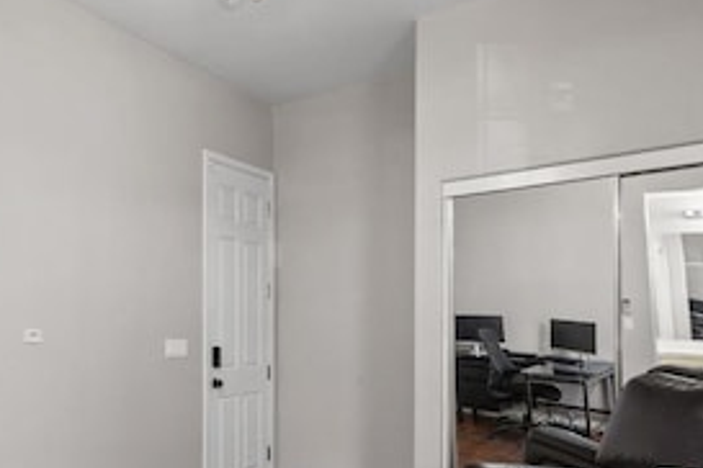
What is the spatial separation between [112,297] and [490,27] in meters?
2.46

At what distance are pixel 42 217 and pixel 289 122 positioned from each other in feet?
8.04

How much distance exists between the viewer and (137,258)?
391cm

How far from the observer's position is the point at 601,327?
376cm

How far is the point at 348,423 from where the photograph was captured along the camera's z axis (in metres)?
4.86

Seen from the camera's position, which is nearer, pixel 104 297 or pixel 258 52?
pixel 104 297

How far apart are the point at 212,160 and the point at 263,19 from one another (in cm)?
103

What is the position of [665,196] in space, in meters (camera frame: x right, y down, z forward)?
(1.36, -0.13, 3.70)

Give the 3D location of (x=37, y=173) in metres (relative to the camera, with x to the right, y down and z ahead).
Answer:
(-1.59, -0.33, 3.28)

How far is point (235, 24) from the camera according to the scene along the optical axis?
4.03 m

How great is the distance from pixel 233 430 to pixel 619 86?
2.95 m

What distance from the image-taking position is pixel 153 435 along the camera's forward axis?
389 centimetres

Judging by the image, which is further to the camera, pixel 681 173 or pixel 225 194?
pixel 225 194

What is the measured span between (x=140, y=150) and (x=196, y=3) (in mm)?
862

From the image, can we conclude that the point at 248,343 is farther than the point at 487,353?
Yes

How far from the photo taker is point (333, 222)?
5118mm

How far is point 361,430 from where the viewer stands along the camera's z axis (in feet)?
15.8

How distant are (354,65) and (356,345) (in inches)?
73.4

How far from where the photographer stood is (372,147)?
505cm

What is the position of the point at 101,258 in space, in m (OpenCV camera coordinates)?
(-1.40, 0.12, 3.64)

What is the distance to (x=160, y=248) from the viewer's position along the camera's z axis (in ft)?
13.5
